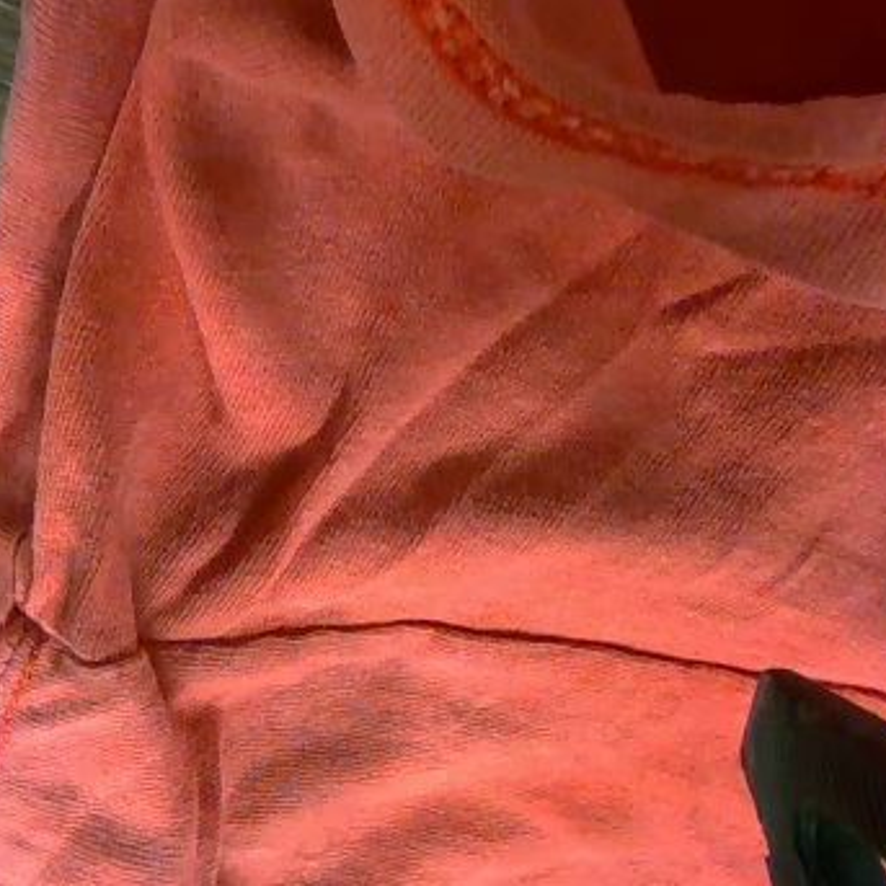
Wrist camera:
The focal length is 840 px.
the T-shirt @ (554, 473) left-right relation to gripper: right
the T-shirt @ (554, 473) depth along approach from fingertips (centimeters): 2.8
